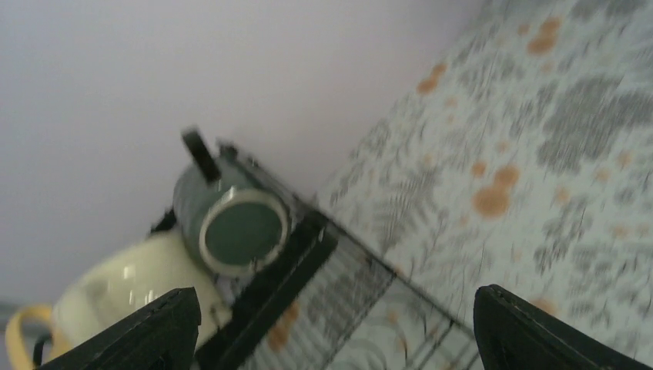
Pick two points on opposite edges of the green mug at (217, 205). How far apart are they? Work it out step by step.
Physical span ≈ 7.0 cm
Opposite edges: (184, 237), (251, 175)
Apparent span = √((251 − 184)² + (237 − 175)²) = 91 px
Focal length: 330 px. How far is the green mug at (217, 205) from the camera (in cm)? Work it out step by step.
Depth = focal length × physical span ÷ apparent span = 330 × 7.0 ÷ 91 = 25.4 cm
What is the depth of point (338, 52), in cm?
51.4
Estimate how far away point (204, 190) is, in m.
0.26
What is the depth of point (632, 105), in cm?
40.1
